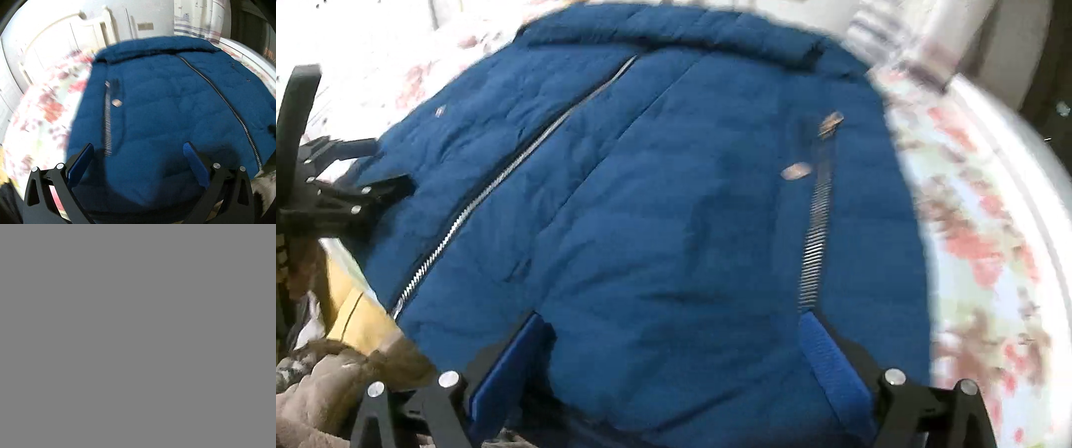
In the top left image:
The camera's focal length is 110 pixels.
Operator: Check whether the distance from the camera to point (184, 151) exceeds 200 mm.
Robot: no
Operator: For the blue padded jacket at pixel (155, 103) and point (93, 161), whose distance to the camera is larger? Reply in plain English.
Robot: Between the blue padded jacket at pixel (155, 103) and point (93, 161), the one lying at greater depth is the blue padded jacket at pixel (155, 103).
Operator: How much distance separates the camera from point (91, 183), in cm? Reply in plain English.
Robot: Along the camera's viewing axis, point (91, 183) is 9.4 cm out.
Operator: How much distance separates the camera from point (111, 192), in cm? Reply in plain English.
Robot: The range from the camera to point (111, 192) is 8.7 cm.
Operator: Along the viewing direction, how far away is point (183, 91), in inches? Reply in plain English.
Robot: Point (183, 91) is at a depth of 6.5 in.
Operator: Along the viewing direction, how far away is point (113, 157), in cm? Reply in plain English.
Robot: Looking through the camera, point (113, 157) is about 11.4 cm away.
